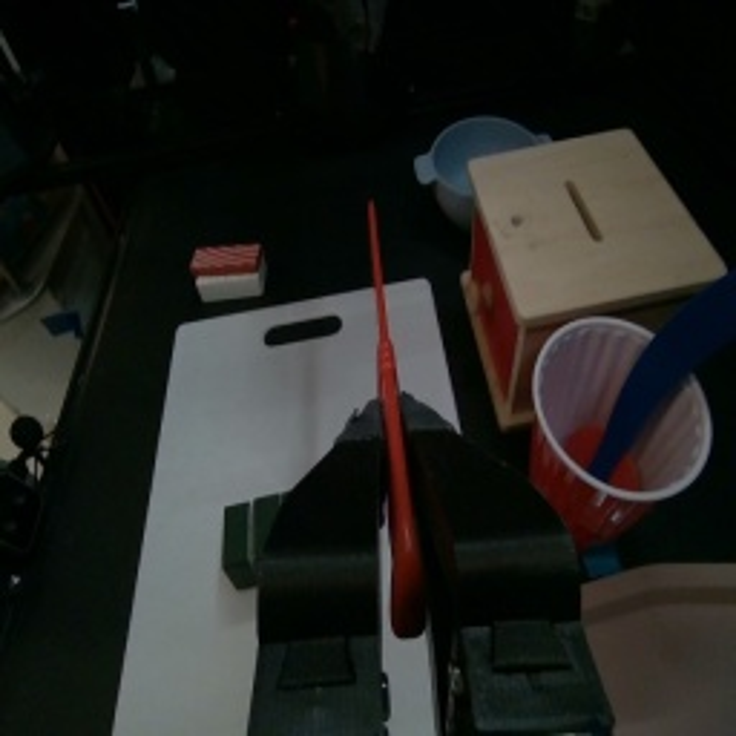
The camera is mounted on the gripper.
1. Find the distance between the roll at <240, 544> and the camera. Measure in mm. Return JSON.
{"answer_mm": 329}
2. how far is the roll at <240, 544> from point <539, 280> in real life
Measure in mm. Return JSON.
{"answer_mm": 264}
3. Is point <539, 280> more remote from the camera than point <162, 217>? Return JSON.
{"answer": false}
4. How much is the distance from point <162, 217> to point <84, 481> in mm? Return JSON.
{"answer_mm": 304}
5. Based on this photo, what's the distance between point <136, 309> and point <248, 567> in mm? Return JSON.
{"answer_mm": 310}
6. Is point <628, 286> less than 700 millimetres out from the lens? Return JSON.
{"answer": true}
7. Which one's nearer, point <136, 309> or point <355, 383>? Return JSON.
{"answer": "point <355, 383>"}
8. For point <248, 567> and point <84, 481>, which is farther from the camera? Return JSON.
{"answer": "point <84, 481>"}
